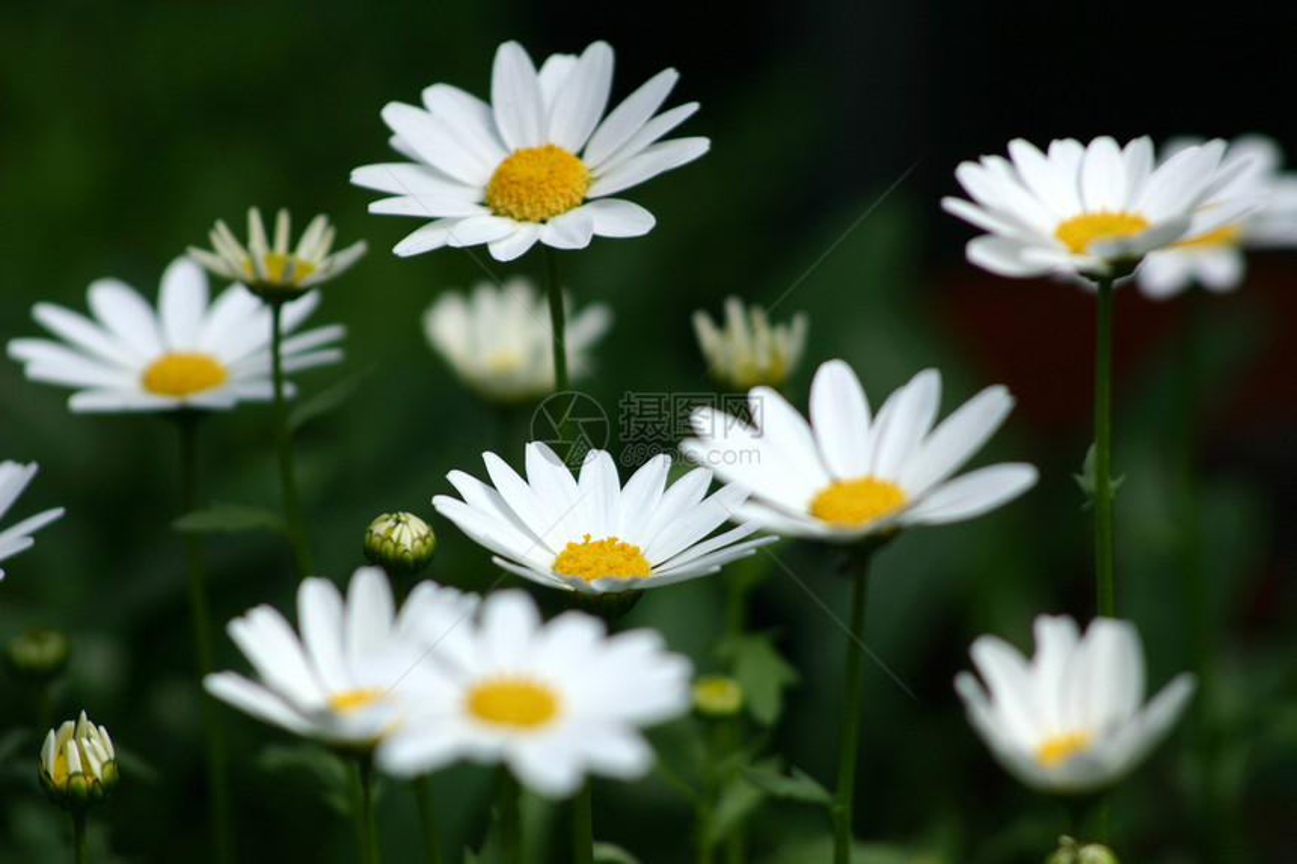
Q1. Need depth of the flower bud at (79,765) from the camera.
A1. 0.248 meters.

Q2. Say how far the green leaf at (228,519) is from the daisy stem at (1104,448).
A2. 0.113 meters.

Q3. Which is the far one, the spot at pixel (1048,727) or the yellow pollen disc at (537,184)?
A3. The yellow pollen disc at (537,184).

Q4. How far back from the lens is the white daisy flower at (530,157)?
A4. 0.280 meters.

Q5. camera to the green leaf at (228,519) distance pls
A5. 0.271 meters.

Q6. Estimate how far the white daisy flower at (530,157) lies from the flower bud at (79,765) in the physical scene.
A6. 0.099 meters.

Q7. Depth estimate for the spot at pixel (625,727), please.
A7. 0.198 meters.

